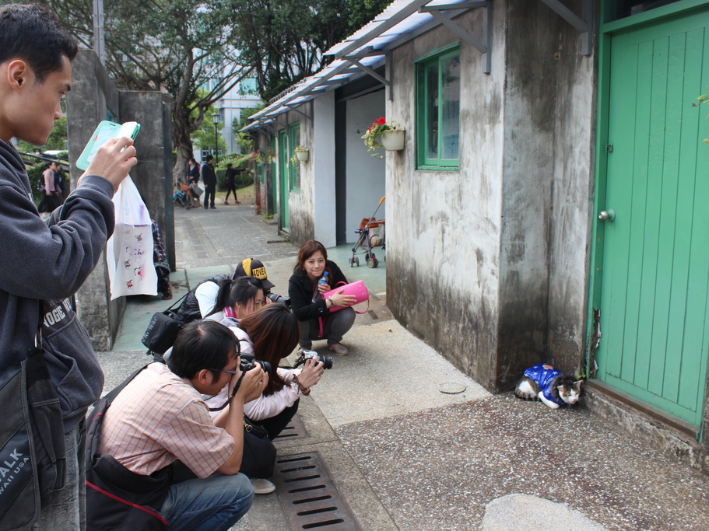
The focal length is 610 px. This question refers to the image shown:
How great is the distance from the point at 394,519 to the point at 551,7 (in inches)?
121

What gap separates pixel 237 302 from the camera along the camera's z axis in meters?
4.03

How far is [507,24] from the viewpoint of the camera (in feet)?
13.3

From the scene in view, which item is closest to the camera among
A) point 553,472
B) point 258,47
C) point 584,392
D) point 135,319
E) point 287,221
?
point 553,472

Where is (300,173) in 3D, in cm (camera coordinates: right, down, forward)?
(-112, -188, 1249)

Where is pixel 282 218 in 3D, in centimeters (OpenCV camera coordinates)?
(-174, -114, 1462)

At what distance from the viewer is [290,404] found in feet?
11.2

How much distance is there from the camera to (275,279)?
8783 millimetres

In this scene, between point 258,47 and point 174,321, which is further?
point 258,47

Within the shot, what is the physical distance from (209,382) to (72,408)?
1043 millimetres

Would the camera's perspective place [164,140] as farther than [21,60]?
Yes

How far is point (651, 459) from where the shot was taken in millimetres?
3488

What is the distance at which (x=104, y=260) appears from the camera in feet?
18.0

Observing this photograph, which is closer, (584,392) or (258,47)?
(584,392)

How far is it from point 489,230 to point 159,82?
70.9 ft

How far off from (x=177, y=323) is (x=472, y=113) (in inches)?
105

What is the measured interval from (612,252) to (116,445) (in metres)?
3.13

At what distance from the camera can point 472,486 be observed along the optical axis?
333 cm

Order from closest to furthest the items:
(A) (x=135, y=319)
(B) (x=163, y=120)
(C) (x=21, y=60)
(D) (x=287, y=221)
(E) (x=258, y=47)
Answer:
(C) (x=21, y=60) → (A) (x=135, y=319) → (B) (x=163, y=120) → (D) (x=287, y=221) → (E) (x=258, y=47)

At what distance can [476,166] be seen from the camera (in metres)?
4.55

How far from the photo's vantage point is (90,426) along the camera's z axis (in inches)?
89.4

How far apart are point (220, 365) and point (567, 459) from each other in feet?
7.16

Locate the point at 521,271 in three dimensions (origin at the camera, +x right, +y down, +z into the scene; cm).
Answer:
(118, 4, 437)
